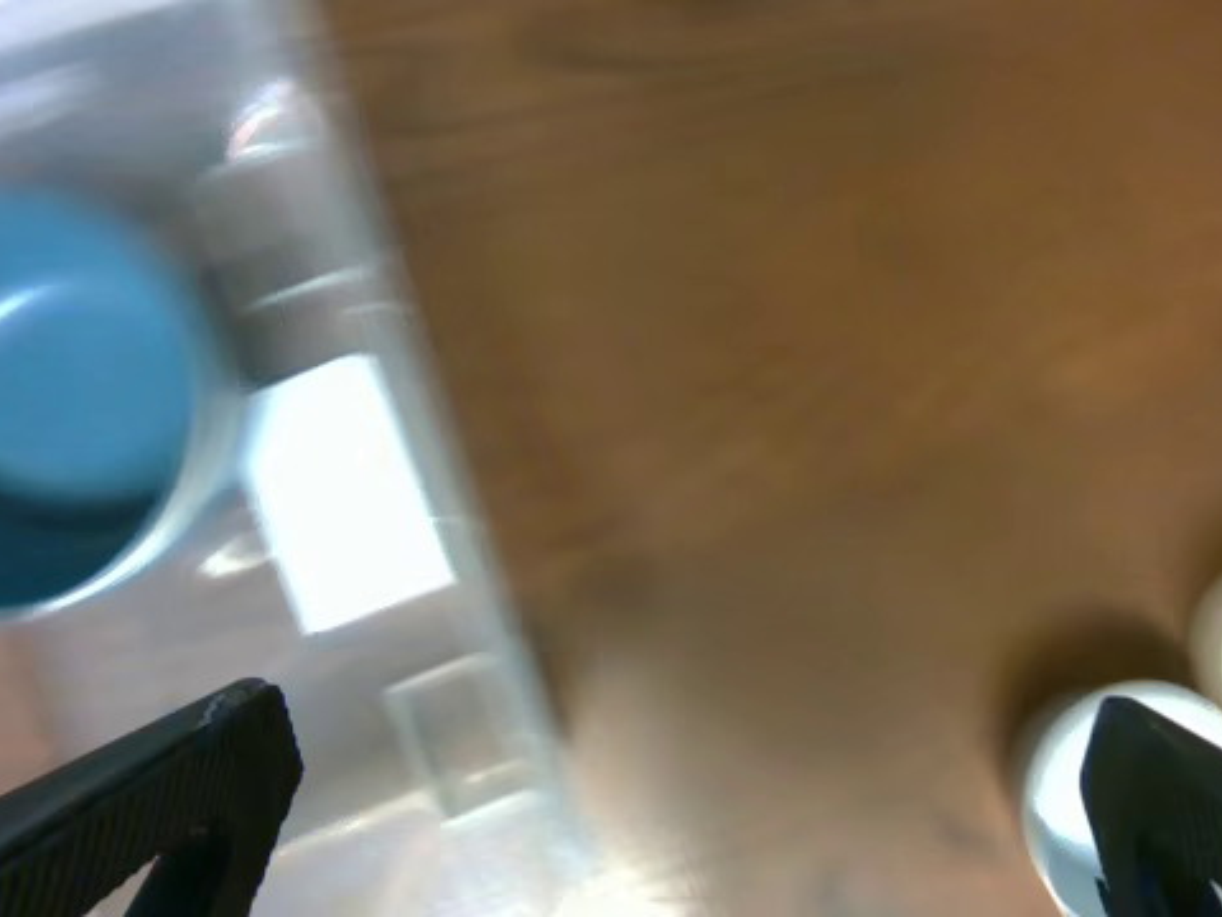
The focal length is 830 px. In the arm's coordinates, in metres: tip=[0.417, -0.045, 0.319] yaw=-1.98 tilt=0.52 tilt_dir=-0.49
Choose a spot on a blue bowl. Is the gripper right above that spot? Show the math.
Blue bowl: pixel (36, 317)
Going straight down, the gripper lands at: (648, 582)
Offset right in the image ~ -0.277 m
Offset up in the image ~ 0.119 m
Image right, in the arm's axes = (cos(yaw), sin(yaw)) = (cos(-1.98), sin(-1.98)) = (-0.398, -0.917)
Image up, in the arm's axes = (-sin(yaw), cos(yaw)) = (0.917, -0.398)
Move = offset right * image right + offset up * image up = -0.277 * (-0.398, -0.917) + 0.119 * (0.917, -0.398) = (0.219, 0.207) m
Goal = tip + move = (0.417, -0.045) + (0.219, 0.207) = (0.636, 0.162) m
Distance to move = sqrt(0.219**2 + 0.207**2) = 0.301 m
Lined up (within 0.02 m)? 0.301 >= 0.02, so no
